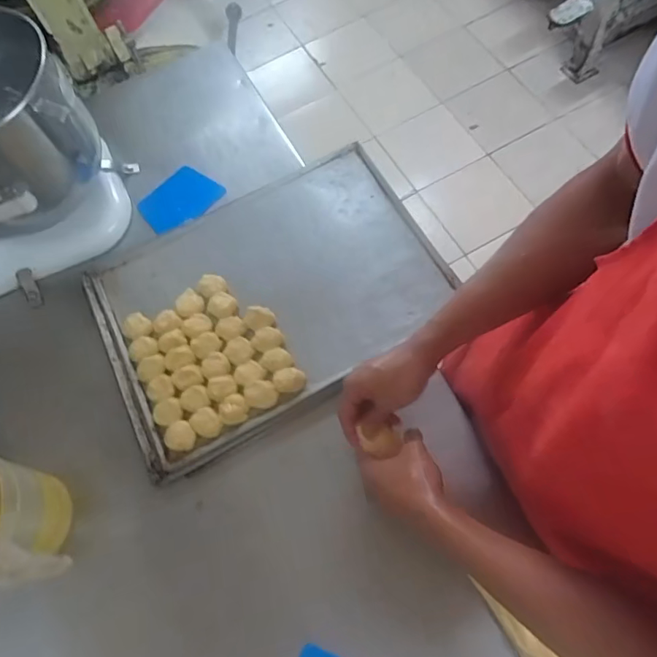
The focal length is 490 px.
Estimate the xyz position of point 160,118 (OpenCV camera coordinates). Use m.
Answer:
(-0.291, -0.364, 0.843)

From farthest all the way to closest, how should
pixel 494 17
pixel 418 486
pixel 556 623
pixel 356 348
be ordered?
1. pixel 494 17
2. pixel 356 348
3. pixel 418 486
4. pixel 556 623

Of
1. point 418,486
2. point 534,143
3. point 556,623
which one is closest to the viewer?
point 556,623

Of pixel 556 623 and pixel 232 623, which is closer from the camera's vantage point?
pixel 556 623

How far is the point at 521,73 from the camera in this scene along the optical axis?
1833 mm

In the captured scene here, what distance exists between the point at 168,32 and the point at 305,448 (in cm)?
92.3

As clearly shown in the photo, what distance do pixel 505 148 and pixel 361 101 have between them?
1.931 ft

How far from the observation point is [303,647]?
53.5 cm

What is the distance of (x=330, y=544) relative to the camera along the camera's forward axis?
588 millimetres

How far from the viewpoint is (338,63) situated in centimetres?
199.4

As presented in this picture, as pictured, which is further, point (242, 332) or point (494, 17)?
point (494, 17)

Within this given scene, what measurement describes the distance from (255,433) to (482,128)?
158.9cm

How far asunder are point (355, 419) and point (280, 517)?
0.582ft

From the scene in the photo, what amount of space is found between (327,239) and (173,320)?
0.25m

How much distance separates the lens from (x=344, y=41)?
202.9 centimetres

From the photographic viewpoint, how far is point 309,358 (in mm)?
643

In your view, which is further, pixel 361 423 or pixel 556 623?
pixel 361 423

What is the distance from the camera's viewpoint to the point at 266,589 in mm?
562

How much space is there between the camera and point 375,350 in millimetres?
646

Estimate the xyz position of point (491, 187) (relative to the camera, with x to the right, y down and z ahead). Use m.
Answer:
(0.559, -0.484, 1.664)

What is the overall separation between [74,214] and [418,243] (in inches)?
20.83

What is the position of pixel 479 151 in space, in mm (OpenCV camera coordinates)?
(541, -635, 1743)

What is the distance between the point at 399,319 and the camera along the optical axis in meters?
0.66
